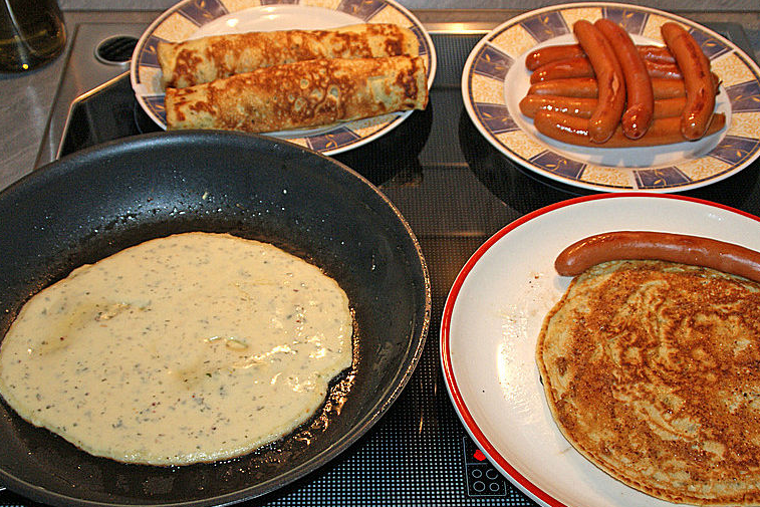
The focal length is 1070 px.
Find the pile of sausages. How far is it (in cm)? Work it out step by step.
Location: (621, 88)
Edges: (531, 86), (716, 92)
Apparent span = √((716 - 531)² + (92 - 86)²) = 185 px
True span ≈ 13.6 cm
Distance from the camera = focal length × true span / apparent span = 1070 × 13.6 / 185 = 78.7 cm
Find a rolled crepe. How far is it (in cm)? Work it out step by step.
Location: (278, 51)
Edges: (160, 61), (415, 35)
Apparent span = √((415 - 160)² + (61 - 35)²) = 256 px
True span ≈ 19.5 cm
Distance from the camera = focal length × true span / apparent span = 1070 × 19.5 / 256 = 81.5 cm
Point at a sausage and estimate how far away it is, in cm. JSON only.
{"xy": [672, 253], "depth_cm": 67.5}
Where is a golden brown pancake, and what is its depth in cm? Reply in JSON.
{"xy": [693, 384], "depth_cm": 62.5}
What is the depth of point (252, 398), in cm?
62.7
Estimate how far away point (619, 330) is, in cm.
65.1
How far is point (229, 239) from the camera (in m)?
0.711
